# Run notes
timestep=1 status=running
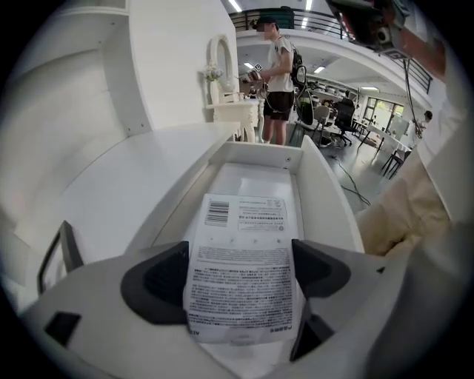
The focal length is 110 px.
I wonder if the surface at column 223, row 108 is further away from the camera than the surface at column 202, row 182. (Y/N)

Y

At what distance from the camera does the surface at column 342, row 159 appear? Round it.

160cm

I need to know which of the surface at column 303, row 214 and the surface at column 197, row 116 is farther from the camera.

The surface at column 197, row 116

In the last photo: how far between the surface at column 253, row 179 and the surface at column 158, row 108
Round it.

75cm

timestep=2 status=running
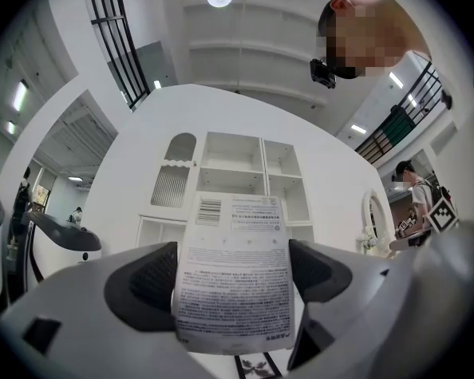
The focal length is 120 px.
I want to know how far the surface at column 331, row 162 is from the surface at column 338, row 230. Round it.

78cm

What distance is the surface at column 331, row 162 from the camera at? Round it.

121cm

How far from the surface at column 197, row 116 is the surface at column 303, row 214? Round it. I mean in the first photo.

111cm

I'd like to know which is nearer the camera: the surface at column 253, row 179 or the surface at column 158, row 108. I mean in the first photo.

The surface at column 253, row 179

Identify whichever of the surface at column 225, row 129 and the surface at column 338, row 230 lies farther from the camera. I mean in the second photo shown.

The surface at column 225, row 129

